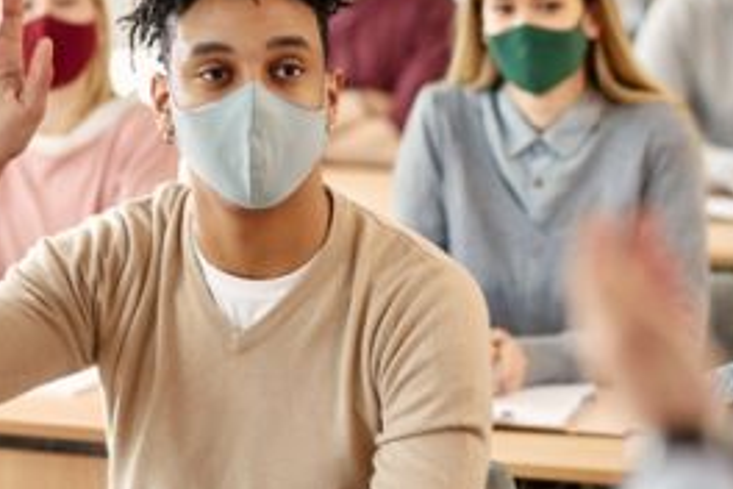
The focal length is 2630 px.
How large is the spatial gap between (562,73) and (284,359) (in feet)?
5.21

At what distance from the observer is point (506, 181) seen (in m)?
4.35

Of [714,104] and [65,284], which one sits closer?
[65,284]

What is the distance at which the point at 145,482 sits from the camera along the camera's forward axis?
2909 millimetres

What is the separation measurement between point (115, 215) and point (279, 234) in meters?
0.20

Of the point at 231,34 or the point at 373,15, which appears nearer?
the point at 231,34

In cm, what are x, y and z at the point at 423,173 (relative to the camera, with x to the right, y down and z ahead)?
(10, -12, 439)

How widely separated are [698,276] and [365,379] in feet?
4.40

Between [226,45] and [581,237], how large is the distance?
5.35 ft

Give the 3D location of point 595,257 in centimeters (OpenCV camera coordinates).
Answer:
(11, 1, 128)

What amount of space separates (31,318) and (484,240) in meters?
1.54

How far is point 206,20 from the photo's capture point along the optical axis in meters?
2.86

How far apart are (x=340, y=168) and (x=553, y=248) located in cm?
142

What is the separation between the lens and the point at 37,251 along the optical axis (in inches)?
116

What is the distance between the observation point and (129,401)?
116 inches

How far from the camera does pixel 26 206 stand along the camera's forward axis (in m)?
4.34

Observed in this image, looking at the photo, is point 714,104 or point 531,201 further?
point 714,104

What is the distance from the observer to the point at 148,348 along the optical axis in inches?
115

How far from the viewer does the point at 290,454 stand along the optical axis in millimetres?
2843

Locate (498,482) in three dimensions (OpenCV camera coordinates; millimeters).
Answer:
(146, 264, 2915)

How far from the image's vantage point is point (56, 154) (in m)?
4.38

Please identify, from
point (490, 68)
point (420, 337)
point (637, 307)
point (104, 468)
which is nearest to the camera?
point (637, 307)

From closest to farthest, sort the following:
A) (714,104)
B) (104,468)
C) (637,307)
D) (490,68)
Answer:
(637,307) < (104,468) < (490,68) < (714,104)
